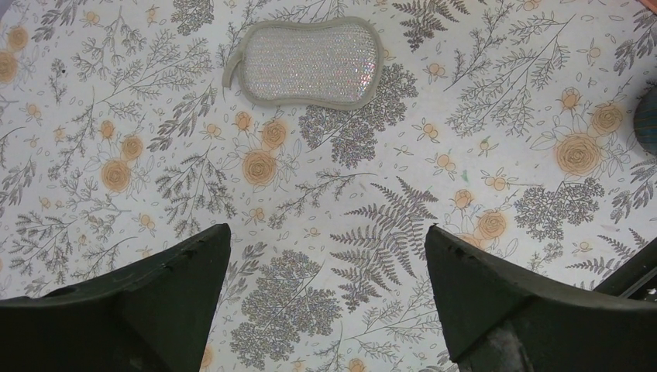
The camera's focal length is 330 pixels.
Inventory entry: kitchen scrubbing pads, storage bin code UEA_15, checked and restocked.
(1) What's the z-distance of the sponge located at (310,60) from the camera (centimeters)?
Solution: 34.0cm.
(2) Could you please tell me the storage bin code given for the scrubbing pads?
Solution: The storage bin code is UEA_15.
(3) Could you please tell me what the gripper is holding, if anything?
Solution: The gripper isn't holding anything.
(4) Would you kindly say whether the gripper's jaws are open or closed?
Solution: They are open.
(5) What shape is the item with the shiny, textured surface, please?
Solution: It is a rounded oblong that narrows slightly in the middle.
